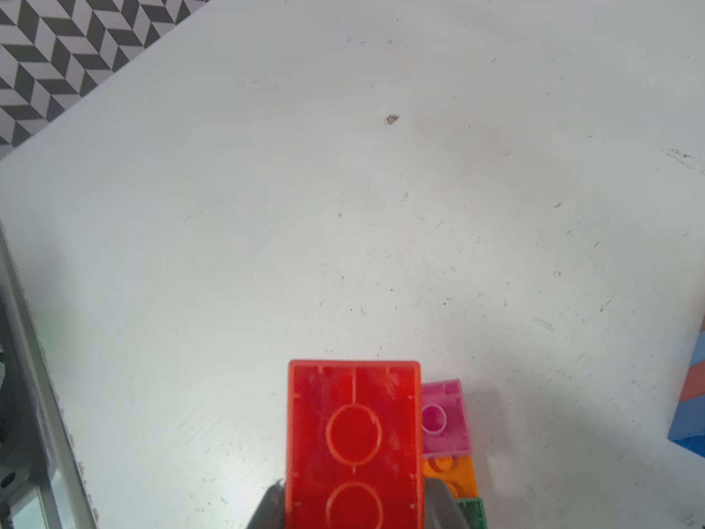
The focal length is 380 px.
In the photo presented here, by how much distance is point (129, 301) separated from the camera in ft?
0.903

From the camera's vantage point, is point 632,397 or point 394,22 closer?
point 632,397

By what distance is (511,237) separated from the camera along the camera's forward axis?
247mm

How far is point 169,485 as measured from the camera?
209mm

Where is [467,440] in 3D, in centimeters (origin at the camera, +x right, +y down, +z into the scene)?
(5.5, 7.9, 18.1)

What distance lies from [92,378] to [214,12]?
1.368 feet

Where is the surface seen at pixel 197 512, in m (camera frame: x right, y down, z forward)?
(-0.087, 0.130, 0.200)

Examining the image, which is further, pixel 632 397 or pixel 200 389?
pixel 200 389

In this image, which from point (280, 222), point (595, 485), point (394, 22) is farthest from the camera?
point (394, 22)

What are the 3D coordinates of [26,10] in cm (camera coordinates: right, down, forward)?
(-33.6, -24.3, 38.0)

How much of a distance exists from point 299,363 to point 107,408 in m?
0.229

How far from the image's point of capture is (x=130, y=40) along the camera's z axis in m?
0.454

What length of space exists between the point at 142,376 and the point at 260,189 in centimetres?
15.6

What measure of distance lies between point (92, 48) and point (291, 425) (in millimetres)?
532

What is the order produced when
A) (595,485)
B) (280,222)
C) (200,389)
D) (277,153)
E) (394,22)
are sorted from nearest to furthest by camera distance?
(595,485) < (200,389) < (280,222) < (277,153) < (394,22)

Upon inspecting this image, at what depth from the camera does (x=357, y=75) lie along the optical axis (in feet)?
1.143

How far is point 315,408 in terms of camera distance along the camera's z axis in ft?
0.257

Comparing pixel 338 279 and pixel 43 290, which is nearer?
pixel 338 279

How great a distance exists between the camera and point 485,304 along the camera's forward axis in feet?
0.753

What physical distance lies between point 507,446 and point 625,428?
2.20 inches

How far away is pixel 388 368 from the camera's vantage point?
0.082 m

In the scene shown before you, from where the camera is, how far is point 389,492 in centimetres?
7.4

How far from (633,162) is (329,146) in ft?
0.683
